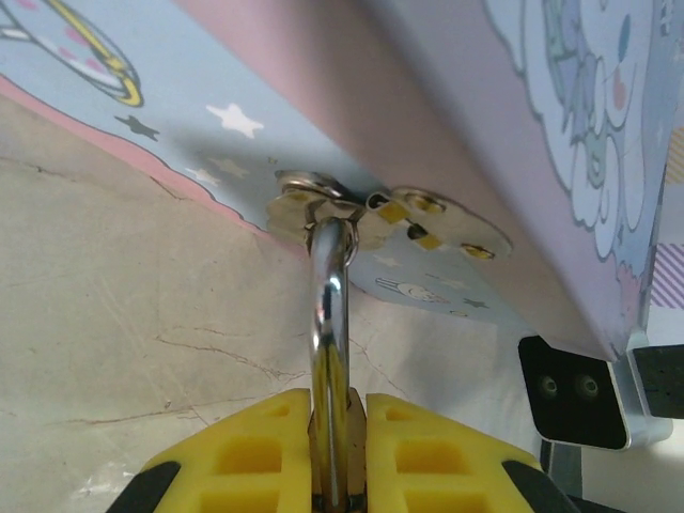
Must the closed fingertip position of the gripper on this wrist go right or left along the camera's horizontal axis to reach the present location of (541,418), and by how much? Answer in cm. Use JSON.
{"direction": "right", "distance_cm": 8.1}

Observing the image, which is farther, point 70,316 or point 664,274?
point 664,274

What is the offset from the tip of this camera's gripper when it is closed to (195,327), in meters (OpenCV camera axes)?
(-0.034, -0.019, 0.006)

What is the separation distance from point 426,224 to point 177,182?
0.169 feet

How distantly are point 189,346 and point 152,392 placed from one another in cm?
1.3

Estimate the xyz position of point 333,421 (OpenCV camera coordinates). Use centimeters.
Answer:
(0.0, 2.4, 6.2)

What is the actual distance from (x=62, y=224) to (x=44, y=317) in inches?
0.69

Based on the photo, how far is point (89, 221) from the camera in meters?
0.080

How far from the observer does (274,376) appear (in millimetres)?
119

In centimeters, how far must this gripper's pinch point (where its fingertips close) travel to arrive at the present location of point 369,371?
6.0

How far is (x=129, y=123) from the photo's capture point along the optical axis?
0.211 feet

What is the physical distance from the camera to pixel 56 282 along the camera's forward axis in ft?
0.253

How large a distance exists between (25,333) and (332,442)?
0.191 ft

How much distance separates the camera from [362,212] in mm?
64

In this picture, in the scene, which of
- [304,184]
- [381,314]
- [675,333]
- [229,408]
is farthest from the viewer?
[675,333]

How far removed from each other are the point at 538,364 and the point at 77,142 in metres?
0.171

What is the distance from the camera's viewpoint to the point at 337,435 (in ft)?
0.204

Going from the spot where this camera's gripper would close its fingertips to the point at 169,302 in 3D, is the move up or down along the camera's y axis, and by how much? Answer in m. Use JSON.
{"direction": "up", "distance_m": 0.025}

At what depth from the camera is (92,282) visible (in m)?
0.082

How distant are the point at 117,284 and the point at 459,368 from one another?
0.553 ft

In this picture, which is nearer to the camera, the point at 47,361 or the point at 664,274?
the point at 47,361

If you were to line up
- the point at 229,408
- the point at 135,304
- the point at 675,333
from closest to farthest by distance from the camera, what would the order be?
the point at 135,304, the point at 229,408, the point at 675,333

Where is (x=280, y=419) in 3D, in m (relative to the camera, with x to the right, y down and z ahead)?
(-0.010, 0.030, 0.077)

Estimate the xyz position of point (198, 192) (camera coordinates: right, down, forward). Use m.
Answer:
(-0.029, -0.014, 0.088)

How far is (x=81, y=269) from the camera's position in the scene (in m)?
0.080

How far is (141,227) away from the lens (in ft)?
0.287

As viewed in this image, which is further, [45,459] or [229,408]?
[229,408]
